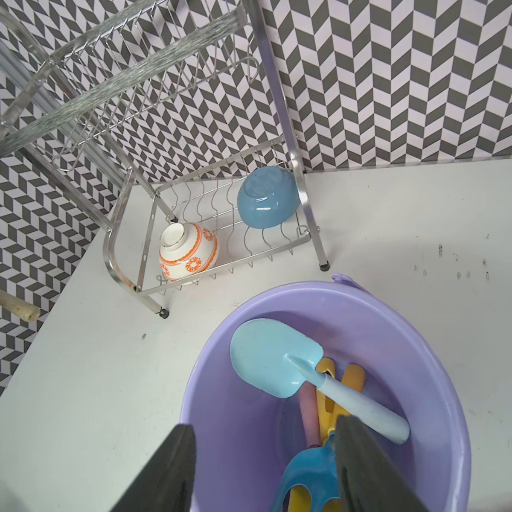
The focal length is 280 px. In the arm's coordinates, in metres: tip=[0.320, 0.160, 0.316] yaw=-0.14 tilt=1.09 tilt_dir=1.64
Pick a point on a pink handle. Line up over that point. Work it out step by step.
Pink handle: pixel (306, 412)
Spot straight below the gripper: (345, 462)
Offset right in the picture ≈ -0.029 m
Offset up in the picture ≈ 0.044 m
Picture right, in the arm's axes = (cos(yaw), sin(yaw)) = (cos(-0.14), sin(-0.14)) = (0.990, -0.140)
Picture up, in the arm's axes = (-sin(yaw), cos(yaw)) = (0.140, 0.990)
Move = offset right × picture right + offset up × picture up = -0.029 × (0.990, -0.140) + 0.044 × (0.140, 0.990) = (-0.023, 0.048) m
Goal = tip + move = (0.320, 0.160) + (-0.023, 0.048) = (0.297, 0.208) m
Length of the move = √((-0.023)² + 0.048²) = 0.053 m
Already lined up (within 0.02 m)? 0.053 ≥ 0.02, so no
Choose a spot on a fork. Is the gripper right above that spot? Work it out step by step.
Fork: pixel (306, 470)
Spot straight below the gripper: (345, 462)
Offset right in the picture ≈ -0.024 m
Offset up in the picture ≈ -0.008 m
Picture right, in the arm's axes = (cos(yaw), sin(yaw)) = (cos(-0.14), sin(-0.14)) = (0.990, -0.140)
Picture up, in the arm's axes = (-sin(yaw), cos(yaw)) = (0.140, 0.990)
Move = offset right × picture right + offset up × picture up = -0.024 × (0.990, -0.140) + (-0.008) × (0.140, 0.990) = (-0.025, -0.005) m
Goal = tip + move = (0.320, 0.160) + (-0.025, -0.005) = (0.295, 0.155) m
Length of the move = √((-0.025)² + (-0.005)²) = 0.025 m
Lined up (within 0.02 m)? 0.025 ≥ 0.02, so no
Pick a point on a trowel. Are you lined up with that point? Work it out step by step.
Trowel: pixel (275, 359)
Spot straight below the gripper: (345, 462)
Offset right in the picture ≈ -0.042 m
Offset up in the picture ≈ 0.080 m
Picture right, in the arm's axes = (cos(yaw), sin(yaw)) = (cos(-0.14), sin(-0.14)) = (0.990, -0.140)
Picture up, in the arm's axes = (-sin(yaw), cos(yaw)) = (0.140, 0.990)
Move = offset right × picture right + offset up × picture up = -0.042 × (0.990, -0.140) + 0.080 × (0.140, 0.990) = (-0.030, 0.085) m
Goal = tip + move = (0.320, 0.160) + (-0.030, 0.085) = (0.290, 0.245) m
Length of the move = √((-0.030)² + 0.085²) = 0.090 m
Lined up (within 0.02 m)? 0.090 ≥ 0.02, so no
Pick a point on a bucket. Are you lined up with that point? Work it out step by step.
Bucket: pixel (208, 412)
Spot straight below the gripper: (345, 462)
Offset right in the picture ≈ -0.097 m
Offset up in the picture ≈ 0.032 m
Picture right, in the arm's axes = (cos(yaw), sin(yaw)) = (cos(-0.14), sin(-0.14)) = (0.990, -0.140)
Picture up, in the arm's axes = (-sin(yaw), cos(yaw)) = (0.140, 0.990)
Move = offset right × picture right + offset up × picture up = -0.097 × (0.990, -0.140) + 0.032 × (0.140, 0.990) = (-0.092, 0.045) m
Goal = tip + move = (0.320, 0.160) + (-0.092, 0.045) = (0.228, 0.205) m
Length of the move = √((-0.092)² + 0.045²) = 0.102 m
Lined up (within 0.02 m)? 0.102 ≥ 0.02, so no
